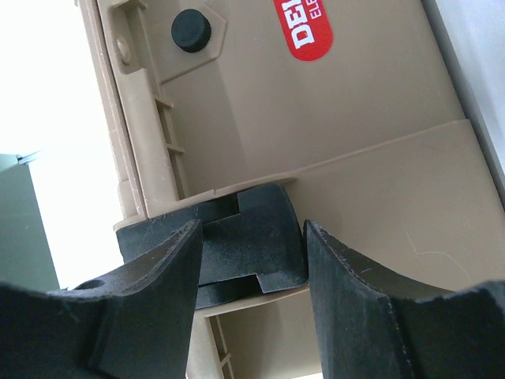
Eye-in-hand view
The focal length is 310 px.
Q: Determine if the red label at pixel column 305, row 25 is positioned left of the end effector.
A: no
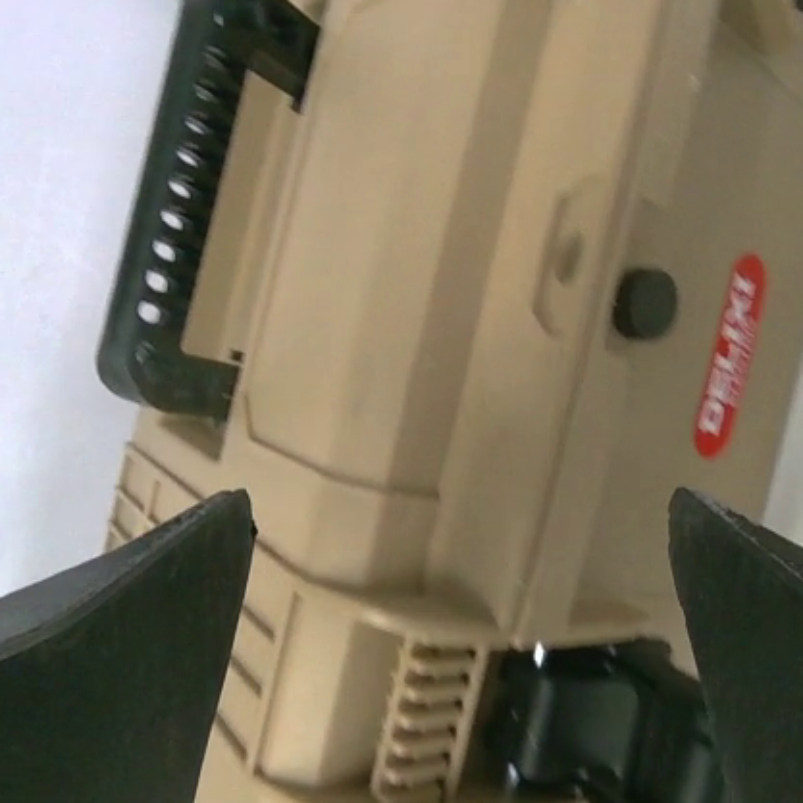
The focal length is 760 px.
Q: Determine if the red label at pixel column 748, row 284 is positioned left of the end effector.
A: no
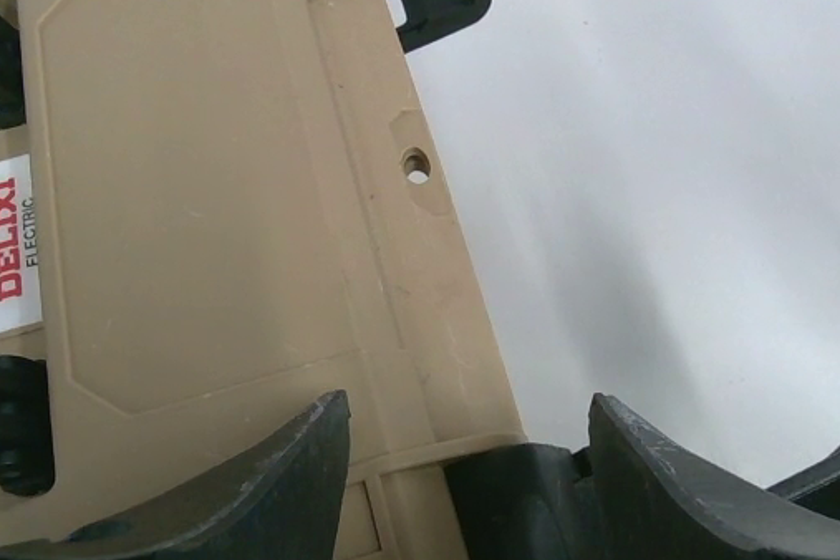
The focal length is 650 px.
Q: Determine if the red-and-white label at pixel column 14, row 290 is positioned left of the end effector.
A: yes
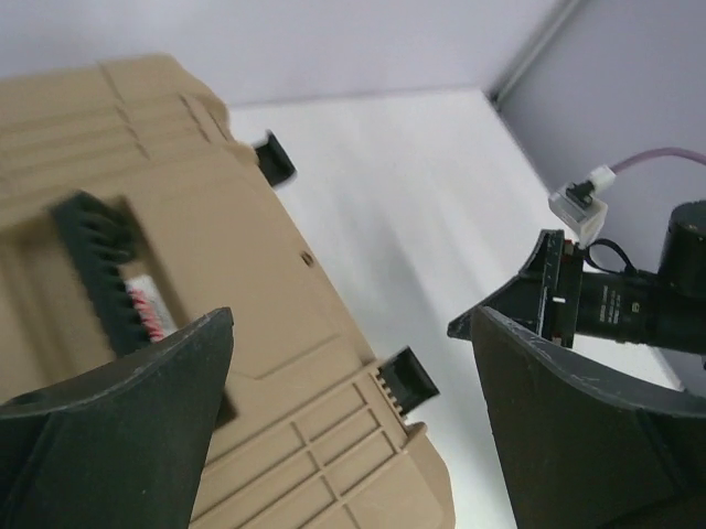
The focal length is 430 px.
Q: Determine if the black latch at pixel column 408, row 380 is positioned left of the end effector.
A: no
